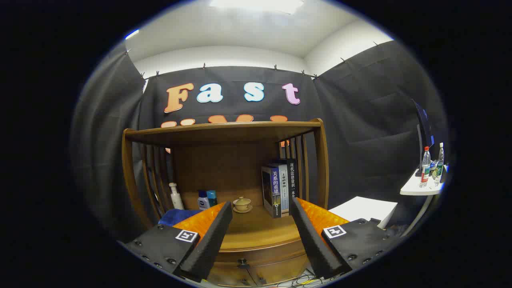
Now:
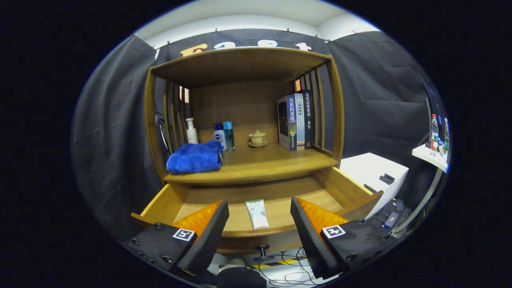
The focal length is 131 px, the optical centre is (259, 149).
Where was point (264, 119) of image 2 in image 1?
[248, 183]
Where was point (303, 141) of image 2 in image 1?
[287, 209]
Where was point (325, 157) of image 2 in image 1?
hidden
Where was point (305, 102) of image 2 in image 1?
[289, 173]
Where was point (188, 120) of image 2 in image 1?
[171, 185]
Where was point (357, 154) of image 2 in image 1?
[344, 201]
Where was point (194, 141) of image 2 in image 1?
[179, 206]
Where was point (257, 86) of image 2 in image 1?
[240, 149]
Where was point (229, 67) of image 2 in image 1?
[209, 137]
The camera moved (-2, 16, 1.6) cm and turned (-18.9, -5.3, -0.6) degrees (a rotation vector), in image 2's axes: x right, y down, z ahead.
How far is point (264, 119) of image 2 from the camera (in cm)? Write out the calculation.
Same point in image 1: (248, 183)
Lens distortion: too large to triangulate
Depth ≈ 66.8 cm
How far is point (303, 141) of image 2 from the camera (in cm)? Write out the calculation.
Same point in image 1: (287, 209)
Lens distortion: too large to triangulate
Depth ≈ 51.9 cm
